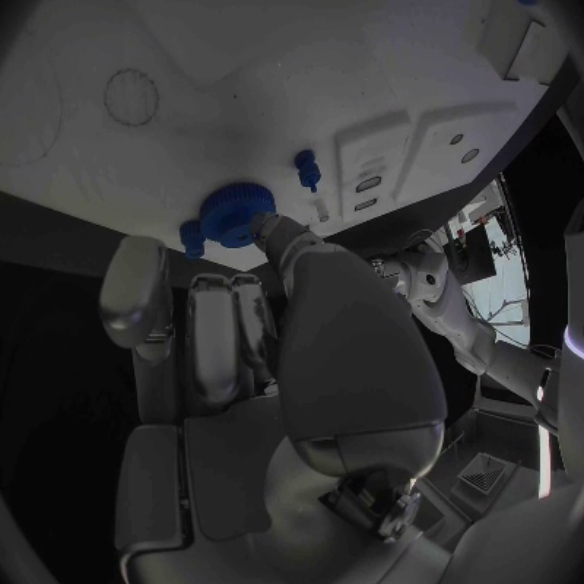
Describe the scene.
A grey robot hand reaches toward a pale work surface holding a few blue plastic parts, including a large gear. Another light-coloured robot arm is visible to the right, and the surroundings are dark.
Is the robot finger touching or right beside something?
Yes, a fingertip is right at the large toothed part.
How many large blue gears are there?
There is one large blue gear.
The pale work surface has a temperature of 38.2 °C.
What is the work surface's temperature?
The work surface's temperature is 38.2 °C.
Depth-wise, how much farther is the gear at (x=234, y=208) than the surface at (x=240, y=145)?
31 mm.
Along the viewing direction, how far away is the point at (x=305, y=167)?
112 mm.
